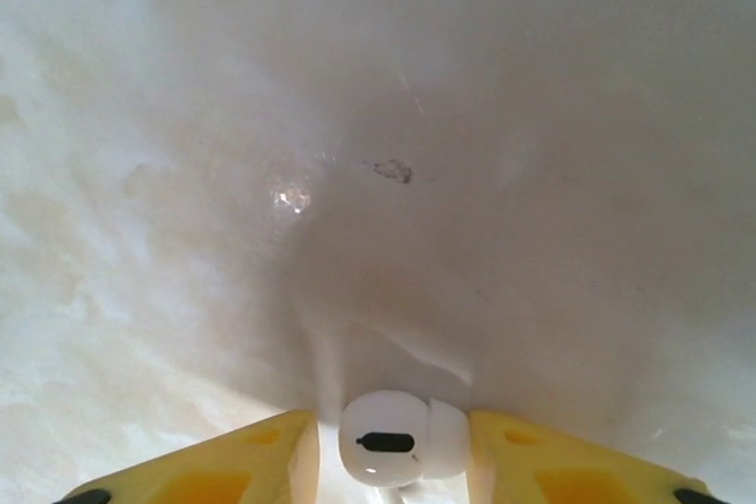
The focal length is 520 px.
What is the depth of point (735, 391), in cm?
8.1
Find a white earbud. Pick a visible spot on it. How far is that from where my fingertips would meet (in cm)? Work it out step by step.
Where the fingertips would meet: pixel (393, 435), depth ≈ 9.3 cm
White earbud: pixel (399, 438), depth ≈ 8.6 cm
Ahead = object depth − fingertip depth = 8.6 − 9.3 = -0.7 cm
Right of the fingertips ≈ 0.1 cm
Down from the fingertips ≈ -0.2 cm
Distance = √(ahead² + right² + down²) = √((-0.7)² + 0.1² + (-0.2)²) = 0.7 cm
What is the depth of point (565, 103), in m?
0.068
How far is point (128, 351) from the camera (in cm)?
10.1
